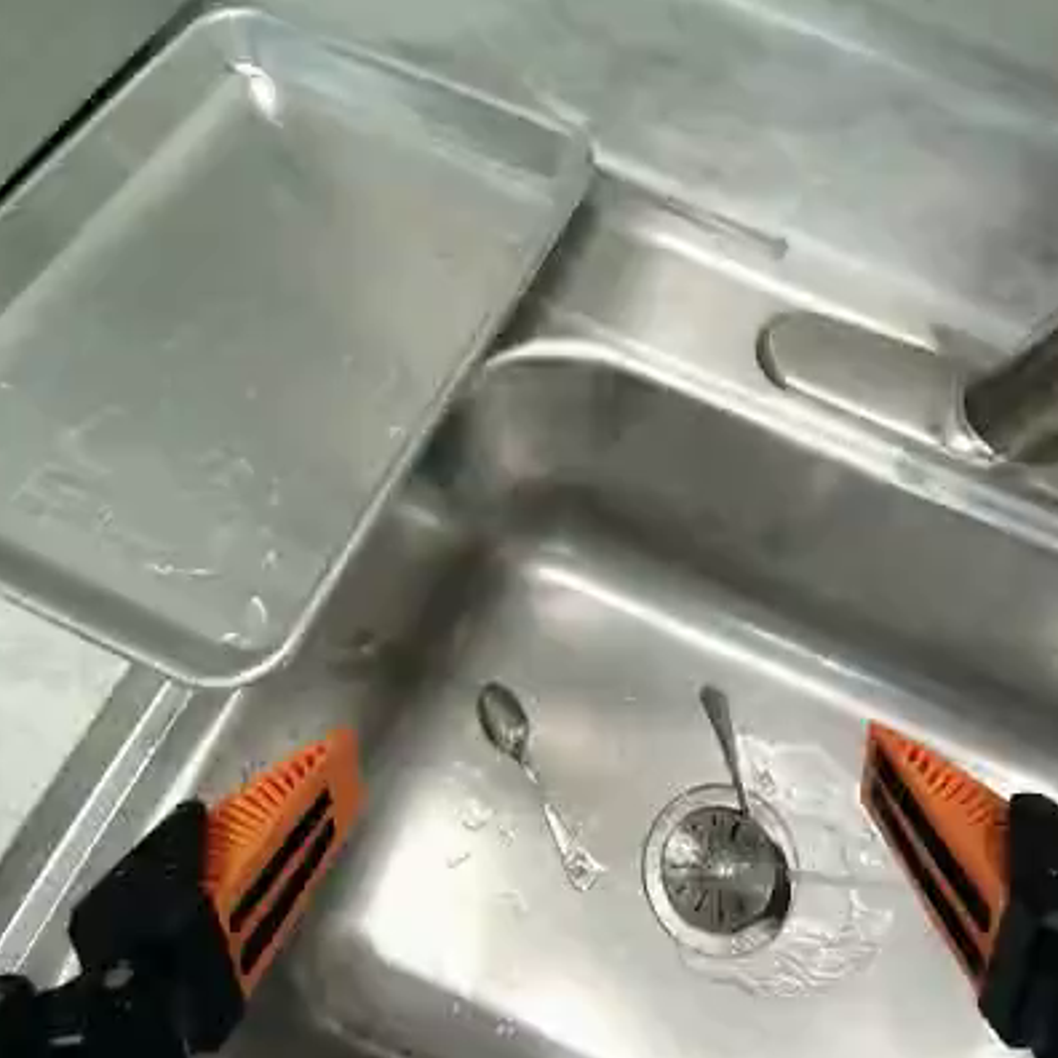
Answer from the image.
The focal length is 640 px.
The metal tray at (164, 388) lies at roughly 28.8 centimetres from the camera.
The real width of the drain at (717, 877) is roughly 10.1 centimetres.
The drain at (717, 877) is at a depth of 45.7 centimetres.
